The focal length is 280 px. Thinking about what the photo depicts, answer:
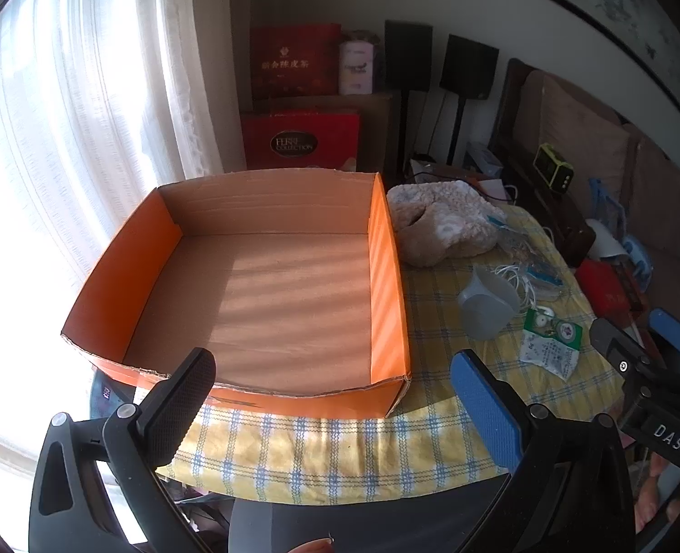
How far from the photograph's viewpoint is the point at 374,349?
245 millimetres

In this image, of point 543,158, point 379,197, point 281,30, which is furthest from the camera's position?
point 543,158

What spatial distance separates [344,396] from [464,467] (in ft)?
0.466

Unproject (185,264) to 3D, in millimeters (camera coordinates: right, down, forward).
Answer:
(-203, -15, 330)

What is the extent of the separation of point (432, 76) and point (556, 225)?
704 millimetres

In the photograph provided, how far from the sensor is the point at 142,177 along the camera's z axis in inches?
13.59

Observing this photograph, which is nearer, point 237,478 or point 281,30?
point 237,478

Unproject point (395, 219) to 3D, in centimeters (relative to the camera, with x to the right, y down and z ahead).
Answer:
(7.5, -7.7, 37.0)

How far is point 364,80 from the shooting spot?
2.082 ft

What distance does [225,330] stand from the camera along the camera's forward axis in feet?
0.883

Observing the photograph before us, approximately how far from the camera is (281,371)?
24.4cm

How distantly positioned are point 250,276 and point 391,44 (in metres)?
0.750

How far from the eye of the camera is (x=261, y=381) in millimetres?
236

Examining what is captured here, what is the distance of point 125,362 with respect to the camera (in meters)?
0.232

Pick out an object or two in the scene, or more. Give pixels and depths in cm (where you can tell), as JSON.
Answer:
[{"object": "empty orange cardboard box", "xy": [387, 273]}, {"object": "grey plastic measuring cup", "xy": [489, 303], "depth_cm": 22.4}, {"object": "fluffy beige cloth", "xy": [444, 223], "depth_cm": 30.9}, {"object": "yellow checked tablecloth", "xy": [335, 451], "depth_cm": 19.5}]

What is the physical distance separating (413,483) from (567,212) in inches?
27.16

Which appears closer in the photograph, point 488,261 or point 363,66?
point 488,261

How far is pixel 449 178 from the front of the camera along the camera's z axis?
2.529 feet
